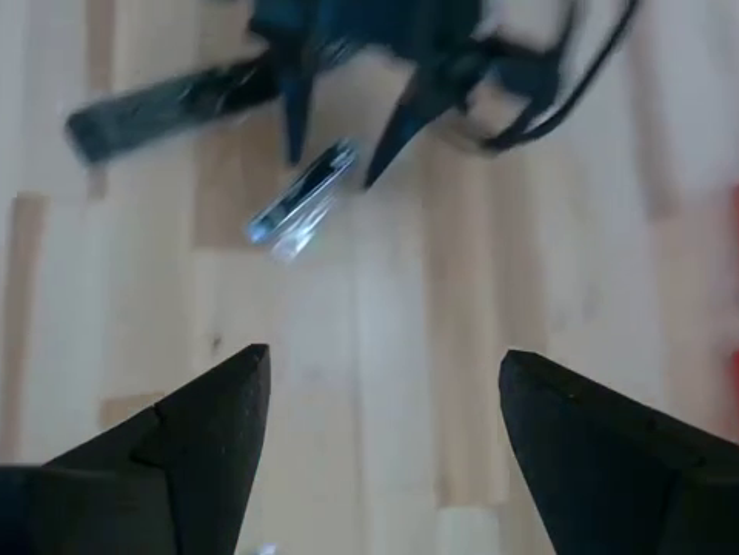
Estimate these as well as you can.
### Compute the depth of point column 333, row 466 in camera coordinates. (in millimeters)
~267 mm.

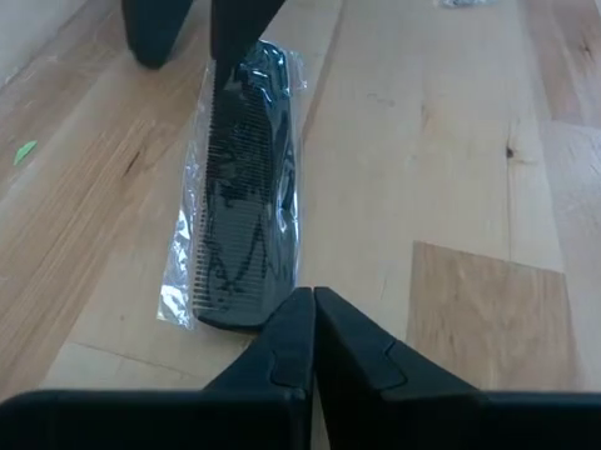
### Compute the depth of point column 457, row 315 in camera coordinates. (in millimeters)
~117 mm.

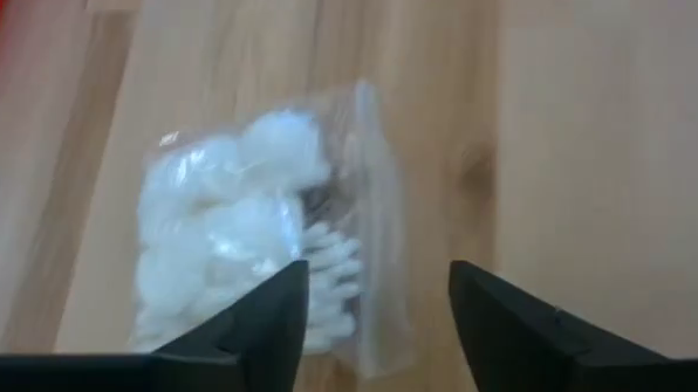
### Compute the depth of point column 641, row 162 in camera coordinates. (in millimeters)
~127 mm.

